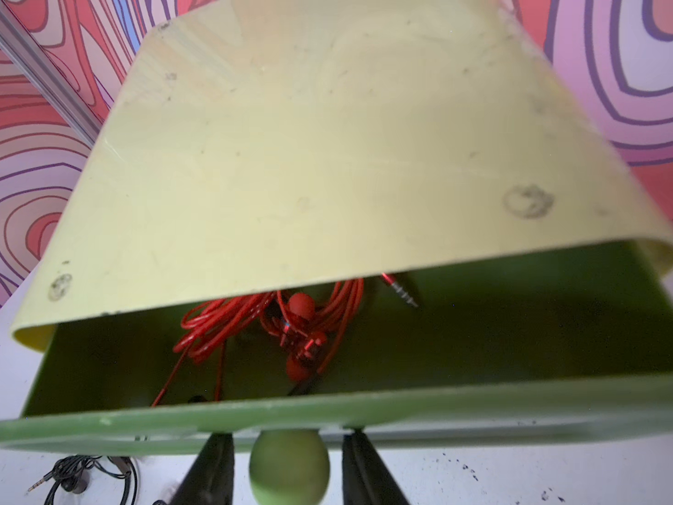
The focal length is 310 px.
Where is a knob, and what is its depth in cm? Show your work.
Position in the image: (289, 477)
Endpoints: (249, 474), (329, 474)
Size in pixels = 329 - 249 = 80 px
Real size ≈ 2.2 cm
Depth = focal length × real size / size in pixels = 310 × 2.2 / 80 = 8.5 cm
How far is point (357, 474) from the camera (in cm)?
7.7
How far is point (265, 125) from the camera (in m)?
0.12
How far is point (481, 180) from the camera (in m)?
0.08
